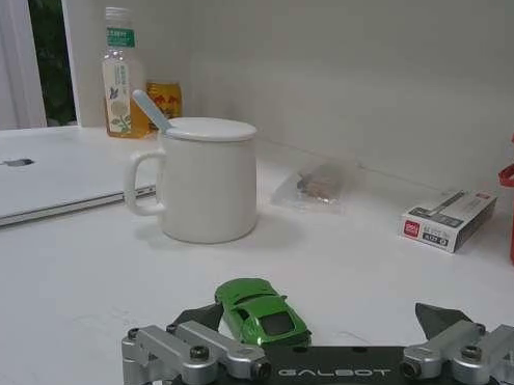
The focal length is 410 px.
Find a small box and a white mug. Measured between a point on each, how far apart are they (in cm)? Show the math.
Small box: pixel (449, 219), depth: about 39.9 cm
White mug: pixel (207, 177), depth: about 33.6 cm
Difference in the image plane: about 22.6 cm
Depth difference = 39.9 - 33.6 = 6.3 cm
Distance = sqrt(difference in the image plane^2 + depth difference^2) = sqrt(22.6^2 + 6.3^2) = 23.5 cm
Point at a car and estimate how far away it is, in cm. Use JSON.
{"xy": [263, 311], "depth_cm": 23.4}
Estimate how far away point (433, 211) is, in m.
0.42
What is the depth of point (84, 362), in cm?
21.8
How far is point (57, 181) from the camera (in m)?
0.44
